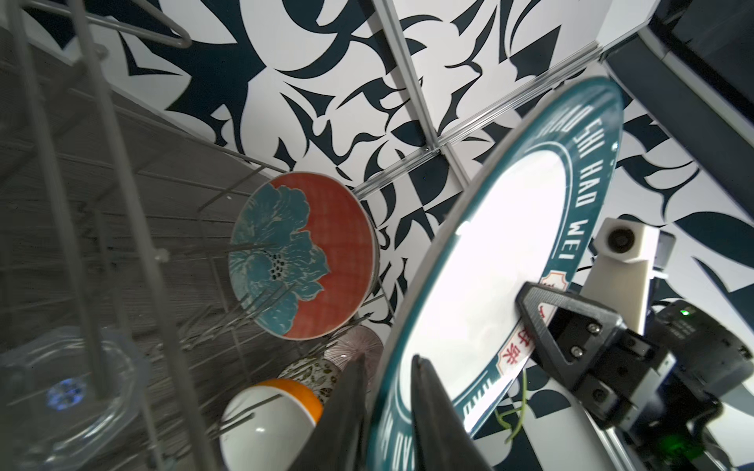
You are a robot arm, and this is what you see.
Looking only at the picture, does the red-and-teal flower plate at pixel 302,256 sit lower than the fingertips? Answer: no
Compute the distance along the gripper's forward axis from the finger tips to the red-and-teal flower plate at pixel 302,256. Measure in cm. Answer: around 26 centimeters
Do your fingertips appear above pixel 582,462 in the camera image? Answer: yes
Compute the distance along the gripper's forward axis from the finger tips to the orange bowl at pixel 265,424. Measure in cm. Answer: around 10 centimeters
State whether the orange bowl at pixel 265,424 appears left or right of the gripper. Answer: left
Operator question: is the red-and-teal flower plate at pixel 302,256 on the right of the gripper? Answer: no
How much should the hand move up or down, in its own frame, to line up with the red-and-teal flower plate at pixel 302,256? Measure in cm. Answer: 12 centimeters down
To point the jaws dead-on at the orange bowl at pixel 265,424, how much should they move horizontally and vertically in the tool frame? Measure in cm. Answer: 13 centimeters left / 22 centimeters down
